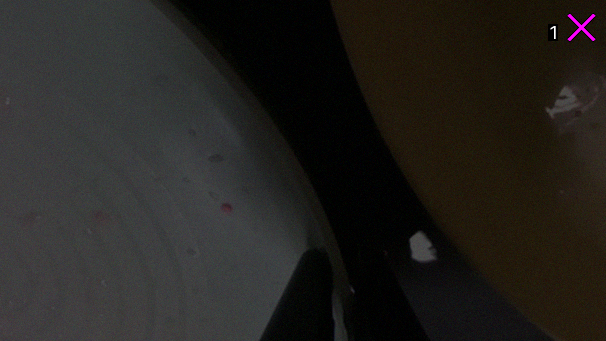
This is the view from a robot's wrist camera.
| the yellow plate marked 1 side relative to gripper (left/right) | right |
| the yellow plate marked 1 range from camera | 0.076m |
